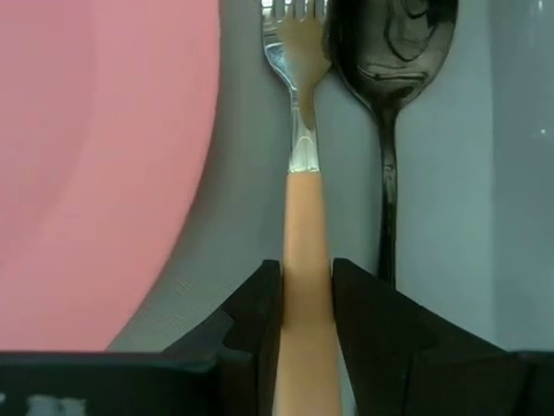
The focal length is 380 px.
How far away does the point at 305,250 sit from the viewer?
0.336ft

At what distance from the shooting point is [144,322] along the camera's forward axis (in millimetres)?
120

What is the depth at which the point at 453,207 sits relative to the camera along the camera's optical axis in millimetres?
125

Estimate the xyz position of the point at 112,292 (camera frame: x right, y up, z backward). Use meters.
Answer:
(-0.048, -0.025, -0.107)

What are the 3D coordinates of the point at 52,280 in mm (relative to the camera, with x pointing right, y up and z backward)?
(-68, -22, -110)

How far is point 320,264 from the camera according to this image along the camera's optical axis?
0.101 metres

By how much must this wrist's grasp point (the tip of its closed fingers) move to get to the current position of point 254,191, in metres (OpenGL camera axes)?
(-0.014, 0.026, -0.011)

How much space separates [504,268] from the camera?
126 mm

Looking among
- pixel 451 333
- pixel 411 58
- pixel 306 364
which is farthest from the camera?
pixel 411 58

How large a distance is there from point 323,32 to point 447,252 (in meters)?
0.081

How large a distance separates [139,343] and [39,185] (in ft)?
0.193

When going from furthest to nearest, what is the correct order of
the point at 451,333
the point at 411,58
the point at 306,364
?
the point at 411,58, the point at 306,364, the point at 451,333

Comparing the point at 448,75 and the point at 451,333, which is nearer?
the point at 451,333

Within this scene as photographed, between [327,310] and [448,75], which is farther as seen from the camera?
[448,75]

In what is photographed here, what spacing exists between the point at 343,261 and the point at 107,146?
7.6cm

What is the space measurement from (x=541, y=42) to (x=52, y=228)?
15.7 cm

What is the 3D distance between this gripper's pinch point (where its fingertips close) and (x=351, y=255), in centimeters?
2.1

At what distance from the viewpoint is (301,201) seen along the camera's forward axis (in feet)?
0.351

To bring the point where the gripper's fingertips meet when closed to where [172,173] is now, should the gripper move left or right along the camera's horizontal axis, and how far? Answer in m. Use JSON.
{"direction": "left", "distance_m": 0.037}

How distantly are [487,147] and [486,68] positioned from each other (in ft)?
0.083

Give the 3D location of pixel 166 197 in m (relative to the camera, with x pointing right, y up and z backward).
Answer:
(-0.031, 0.003, -0.106)

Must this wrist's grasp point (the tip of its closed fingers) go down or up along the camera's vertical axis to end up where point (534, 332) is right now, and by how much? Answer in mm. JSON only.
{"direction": "down", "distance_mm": 21}

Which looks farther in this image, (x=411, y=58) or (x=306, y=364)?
(x=411, y=58)

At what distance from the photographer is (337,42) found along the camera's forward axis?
11.5 centimetres

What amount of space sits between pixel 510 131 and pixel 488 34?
32mm

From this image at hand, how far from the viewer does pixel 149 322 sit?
12.0cm

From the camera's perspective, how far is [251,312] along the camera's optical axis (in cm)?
7.2
